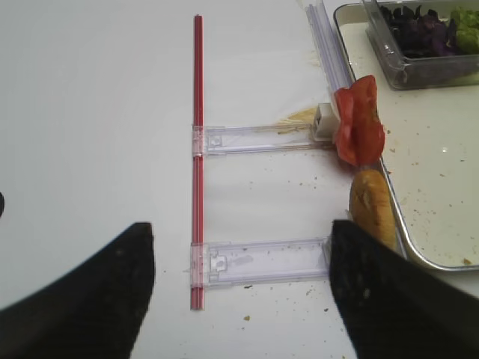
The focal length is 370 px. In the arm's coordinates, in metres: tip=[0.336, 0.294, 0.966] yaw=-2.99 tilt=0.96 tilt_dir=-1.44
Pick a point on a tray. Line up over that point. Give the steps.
Tray: pixel (431, 125)
Where the gripper would land: (234, 342)
Gap right in the picture ~ 0.220 m
Gap up in the picture ~ 0.217 m
Picture right, in the arm's axes = (cos(yaw), sin(yaw)) = (cos(-2.99), sin(-2.99)) = (-0.989, -0.151)
Picture up, in the arm's axes = (-sin(yaw), cos(yaw)) = (0.151, -0.989)
Move = gap right * picture right + gap up * picture up = 0.220 * (-0.989, -0.151) + 0.217 * (0.151, -0.989) = (-0.185, -0.248) m
Goal = tip + move = (0.336, 0.294) + (-0.185, -0.248) = (0.151, 0.046) m
Length of the move = sqrt((-0.185)**2 + (-0.248)**2) = 0.309 m
Lined up to begin with (within 0.02 m)? 0.309 >= 0.02, so no
